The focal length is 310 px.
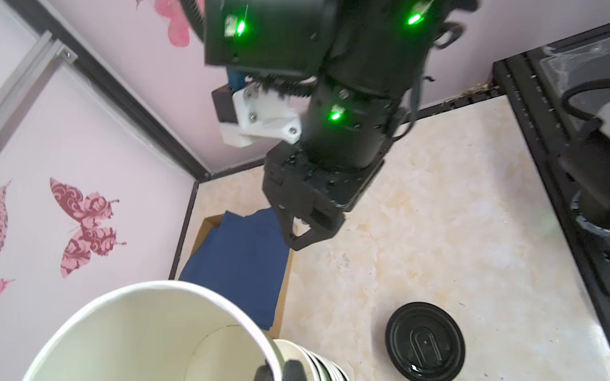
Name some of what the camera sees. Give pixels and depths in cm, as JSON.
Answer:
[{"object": "napkins", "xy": [239, 268], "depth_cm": 55.0}]

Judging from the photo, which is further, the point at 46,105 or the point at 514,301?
the point at 46,105

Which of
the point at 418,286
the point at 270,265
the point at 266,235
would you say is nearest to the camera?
the point at 418,286

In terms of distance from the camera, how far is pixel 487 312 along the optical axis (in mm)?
430

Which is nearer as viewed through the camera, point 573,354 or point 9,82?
point 573,354

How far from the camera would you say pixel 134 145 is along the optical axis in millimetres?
750

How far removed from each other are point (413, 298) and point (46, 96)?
74.5cm

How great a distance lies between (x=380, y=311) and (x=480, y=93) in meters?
0.45

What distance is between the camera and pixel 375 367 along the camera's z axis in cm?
44.0

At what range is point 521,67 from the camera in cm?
61.4

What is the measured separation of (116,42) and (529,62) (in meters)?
0.79

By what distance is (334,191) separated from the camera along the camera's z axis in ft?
0.70

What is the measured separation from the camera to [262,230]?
0.58m

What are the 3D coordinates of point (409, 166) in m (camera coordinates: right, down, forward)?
(0.188, -0.039, 0.601)

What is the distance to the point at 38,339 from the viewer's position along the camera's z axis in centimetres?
47.1

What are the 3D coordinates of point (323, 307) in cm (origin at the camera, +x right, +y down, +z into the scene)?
(2.9, 18.4, 51.6)

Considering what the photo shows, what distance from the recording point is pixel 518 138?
0.55 metres

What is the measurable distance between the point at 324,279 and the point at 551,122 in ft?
1.39
